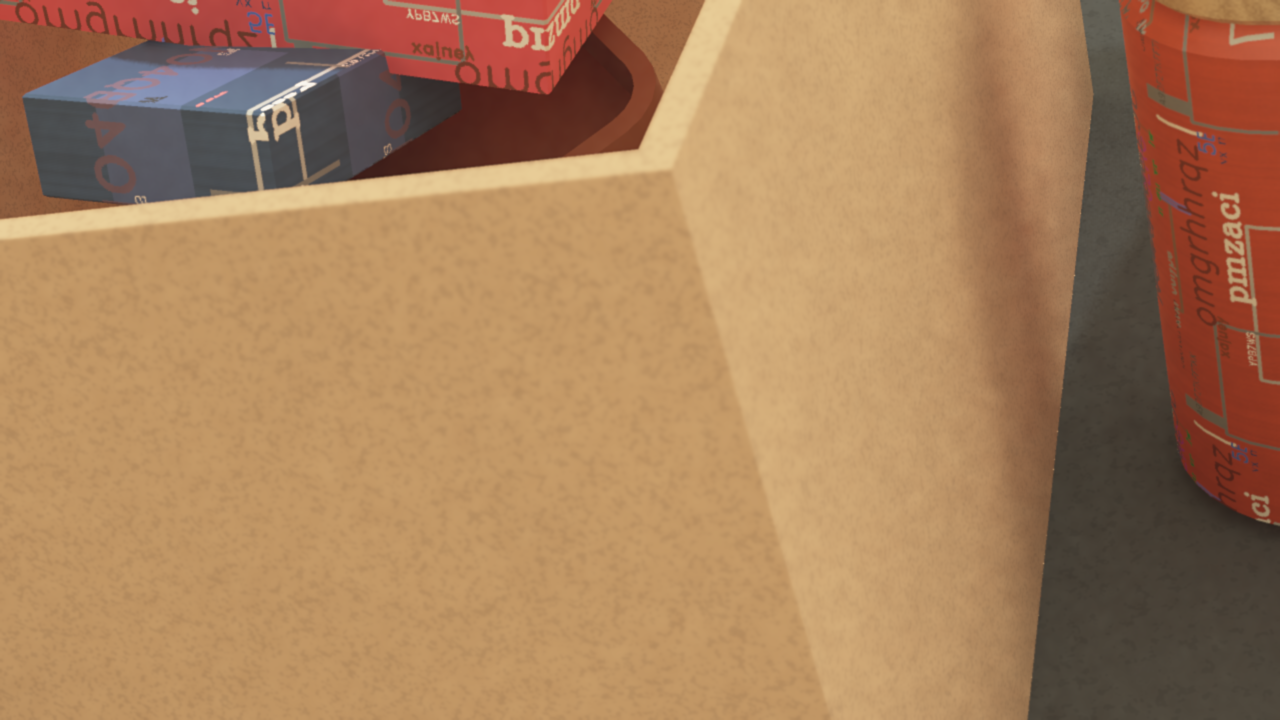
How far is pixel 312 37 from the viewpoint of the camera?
50.1 centimetres

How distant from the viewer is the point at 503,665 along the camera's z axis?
0.281m

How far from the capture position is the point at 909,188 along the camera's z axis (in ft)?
1.140

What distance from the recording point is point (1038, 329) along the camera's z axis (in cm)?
48.9

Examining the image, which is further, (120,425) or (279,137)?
(279,137)

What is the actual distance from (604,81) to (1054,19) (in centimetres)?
13.3

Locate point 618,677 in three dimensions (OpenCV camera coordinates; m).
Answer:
(-0.003, 0.046, 0.276)

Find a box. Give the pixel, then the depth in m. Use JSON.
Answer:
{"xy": [224, 121], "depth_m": 0.458}

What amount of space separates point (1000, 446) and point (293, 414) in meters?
0.206

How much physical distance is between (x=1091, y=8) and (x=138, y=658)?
49.6 cm

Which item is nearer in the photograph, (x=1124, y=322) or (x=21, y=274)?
(x=21, y=274)

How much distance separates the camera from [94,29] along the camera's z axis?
1.708ft

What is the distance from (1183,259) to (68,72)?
35.2cm

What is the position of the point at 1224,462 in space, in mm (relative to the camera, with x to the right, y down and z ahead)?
(138, 24, 453)

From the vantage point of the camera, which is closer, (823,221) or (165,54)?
(823,221)

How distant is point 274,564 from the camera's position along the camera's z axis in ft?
0.915

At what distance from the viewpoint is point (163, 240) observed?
246mm

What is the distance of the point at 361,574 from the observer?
0.905 feet
